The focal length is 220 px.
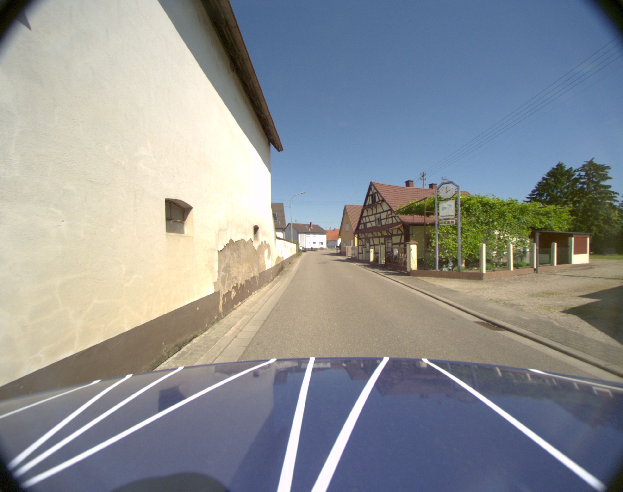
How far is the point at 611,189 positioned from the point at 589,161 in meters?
6.08

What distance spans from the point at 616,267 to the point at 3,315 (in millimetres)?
22524

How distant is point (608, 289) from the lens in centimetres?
732

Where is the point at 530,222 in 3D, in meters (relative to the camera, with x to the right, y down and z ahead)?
(13.72, -1.62, 13.78)

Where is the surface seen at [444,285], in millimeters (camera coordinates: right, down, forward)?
(5348, 1486, 8872)

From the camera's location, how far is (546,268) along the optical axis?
1111cm

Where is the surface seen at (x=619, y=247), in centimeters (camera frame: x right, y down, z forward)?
(5100, -17, 3633)

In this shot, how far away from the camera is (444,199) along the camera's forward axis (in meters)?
9.93

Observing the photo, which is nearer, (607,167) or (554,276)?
(554,276)

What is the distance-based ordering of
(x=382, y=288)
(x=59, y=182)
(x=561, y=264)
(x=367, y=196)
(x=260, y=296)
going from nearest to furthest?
1. (x=59, y=182)
2. (x=260, y=296)
3. (x=382, y=288)
4. (x=561, y=264)
5. (x=367, y=196)

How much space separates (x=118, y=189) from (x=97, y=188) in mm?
214

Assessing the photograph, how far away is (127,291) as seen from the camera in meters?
2.29

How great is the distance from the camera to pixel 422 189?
21369 millimetres

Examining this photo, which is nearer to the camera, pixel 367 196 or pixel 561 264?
pixel 561 264

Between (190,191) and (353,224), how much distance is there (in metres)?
30.3

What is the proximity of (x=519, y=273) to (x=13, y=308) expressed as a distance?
14211mm

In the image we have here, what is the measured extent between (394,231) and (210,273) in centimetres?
1599

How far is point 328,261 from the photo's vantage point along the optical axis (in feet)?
71.7

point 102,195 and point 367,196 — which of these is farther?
point 367,196

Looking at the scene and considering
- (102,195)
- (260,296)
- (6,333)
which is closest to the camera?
(6,333)

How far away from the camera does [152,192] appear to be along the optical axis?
8.78ft

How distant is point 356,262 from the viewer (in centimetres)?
2047

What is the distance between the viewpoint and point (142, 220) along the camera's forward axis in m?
2.50
